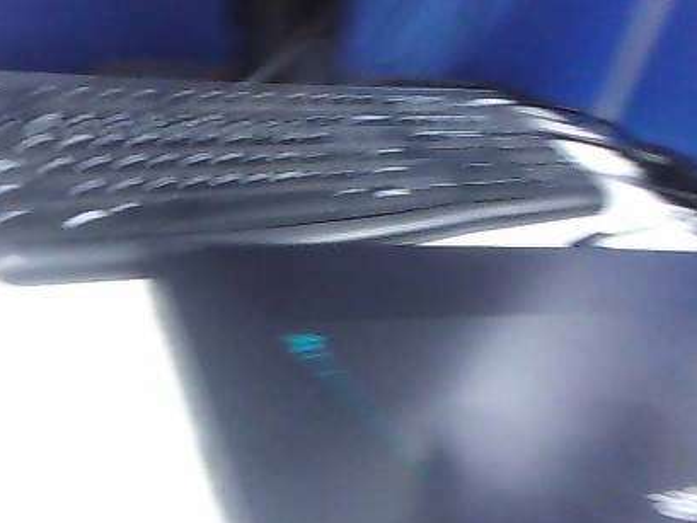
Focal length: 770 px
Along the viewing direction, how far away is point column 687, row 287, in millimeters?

430 mm

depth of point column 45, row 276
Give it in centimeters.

31.5 cm

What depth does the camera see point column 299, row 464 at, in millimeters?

252 mm

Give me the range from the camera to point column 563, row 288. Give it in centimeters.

39.6 cm

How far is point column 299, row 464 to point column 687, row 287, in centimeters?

27.2 cm

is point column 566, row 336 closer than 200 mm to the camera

no

